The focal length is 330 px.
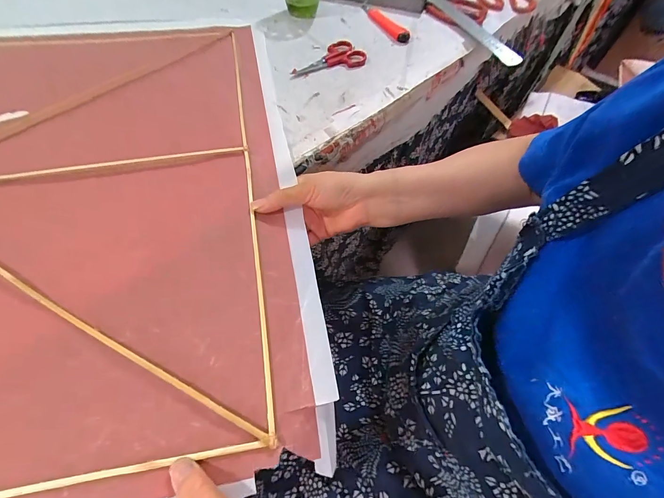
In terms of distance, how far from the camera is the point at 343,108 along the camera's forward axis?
456 mm

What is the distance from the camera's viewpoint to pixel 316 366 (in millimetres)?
269

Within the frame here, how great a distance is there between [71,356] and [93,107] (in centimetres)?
32.5

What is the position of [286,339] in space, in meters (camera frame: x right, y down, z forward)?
(-0.038, 0.077, 0.281)

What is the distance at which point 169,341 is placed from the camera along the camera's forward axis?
10.71 inches

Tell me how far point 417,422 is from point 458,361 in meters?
0.105

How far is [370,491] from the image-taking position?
40.4 centimetres

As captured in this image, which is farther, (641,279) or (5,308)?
(5,308)

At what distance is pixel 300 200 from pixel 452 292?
0.962 ft

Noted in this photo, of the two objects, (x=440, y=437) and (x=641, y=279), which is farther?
(x=440, y=437)

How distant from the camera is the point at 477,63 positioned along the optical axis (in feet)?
2.064

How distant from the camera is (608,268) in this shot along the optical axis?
235 millimetres

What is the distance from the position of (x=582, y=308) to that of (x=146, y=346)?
0.337 metres

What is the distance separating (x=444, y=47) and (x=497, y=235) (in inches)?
13.85

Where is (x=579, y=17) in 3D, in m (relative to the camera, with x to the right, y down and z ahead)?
(0.788, -0.737, 1.059)

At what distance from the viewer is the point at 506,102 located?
1.125 meters

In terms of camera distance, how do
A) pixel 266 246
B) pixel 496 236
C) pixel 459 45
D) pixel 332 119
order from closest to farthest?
1. pixel 266 246
2. pixel 332 119
3. pixel 459 45
4. pixel 496 236

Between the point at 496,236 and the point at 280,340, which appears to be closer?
the point at 280,340

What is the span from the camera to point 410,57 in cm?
55.3

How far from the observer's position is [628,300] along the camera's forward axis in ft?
0.720

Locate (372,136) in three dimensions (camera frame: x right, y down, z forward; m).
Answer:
(0.058, -0.161, 0.476)

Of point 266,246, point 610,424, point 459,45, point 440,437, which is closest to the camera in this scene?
point 610,424

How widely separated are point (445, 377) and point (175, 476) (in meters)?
0.270
